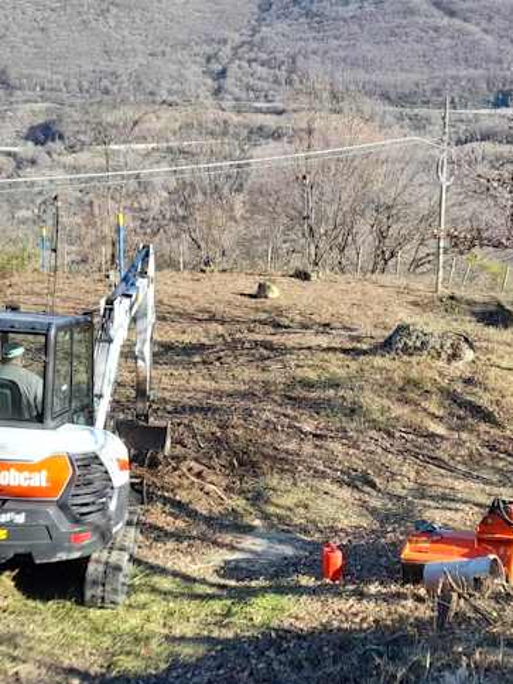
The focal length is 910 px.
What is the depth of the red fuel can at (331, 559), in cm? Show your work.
Edge pixels: (332, 542), (332, 582)
True span ≈ 37.0 cm
Span in the image = 582 - 542 = 40 px
Distance = focal length * true span / span in the image = 910 * 37.0 / 40 = 841.8 cm
